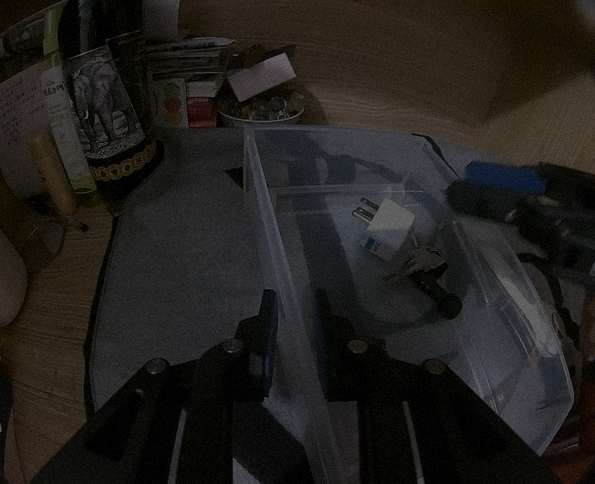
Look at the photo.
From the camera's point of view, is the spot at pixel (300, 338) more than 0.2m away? no
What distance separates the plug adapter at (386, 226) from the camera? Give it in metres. 0.179m
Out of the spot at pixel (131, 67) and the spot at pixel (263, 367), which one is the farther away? the spot at pixel (131, 67)
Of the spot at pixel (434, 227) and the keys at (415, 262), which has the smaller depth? the keys at (415, 262)
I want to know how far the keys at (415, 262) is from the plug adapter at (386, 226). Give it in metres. 0.036m
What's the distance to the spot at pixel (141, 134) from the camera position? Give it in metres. 0.160m
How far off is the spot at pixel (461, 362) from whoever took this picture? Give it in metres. 0.151m
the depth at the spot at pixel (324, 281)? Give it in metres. 0.181m
